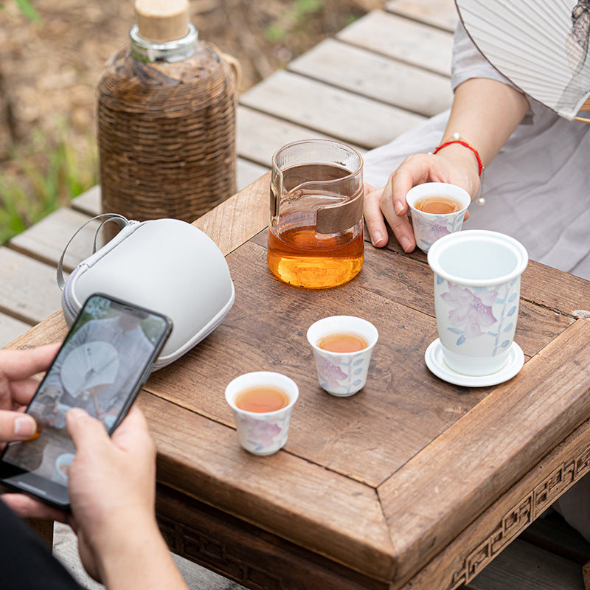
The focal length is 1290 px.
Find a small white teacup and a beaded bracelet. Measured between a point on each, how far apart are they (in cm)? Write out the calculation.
Small white teacup: at (476, 299), depth: about 91.5 cm
Beaded bracelet: at (476, 153), depth: about 117.9 cm
Offset across the image: about 13.7 cm
Depth offset = 117.9 - 91.5 = 26.4 cm
Distance = sqrt(offset across the image^2 + depth offset^2) = sqrt(13.7^2 + 26.4^2) = 29.7 cm
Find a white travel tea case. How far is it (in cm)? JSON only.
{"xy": [156, 278], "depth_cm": 94.7}
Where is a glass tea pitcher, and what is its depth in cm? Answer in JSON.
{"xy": [316, 213], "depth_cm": 103.7}
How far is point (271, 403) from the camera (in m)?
0.905
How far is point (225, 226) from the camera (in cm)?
112.7
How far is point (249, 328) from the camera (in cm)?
101.0
